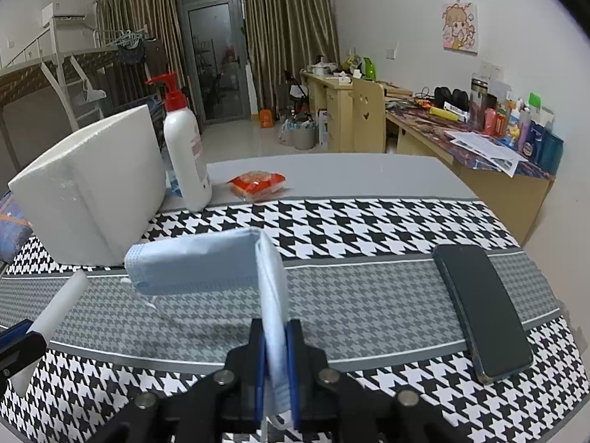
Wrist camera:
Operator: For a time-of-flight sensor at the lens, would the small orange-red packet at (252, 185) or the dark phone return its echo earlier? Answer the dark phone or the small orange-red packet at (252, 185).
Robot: the dark phone
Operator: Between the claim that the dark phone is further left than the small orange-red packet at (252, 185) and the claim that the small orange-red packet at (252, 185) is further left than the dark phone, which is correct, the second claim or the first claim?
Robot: the second claim
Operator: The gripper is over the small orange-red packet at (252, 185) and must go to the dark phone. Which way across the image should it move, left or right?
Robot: right
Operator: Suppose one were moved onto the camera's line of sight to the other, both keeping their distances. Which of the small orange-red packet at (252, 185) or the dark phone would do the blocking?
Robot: the dark phone
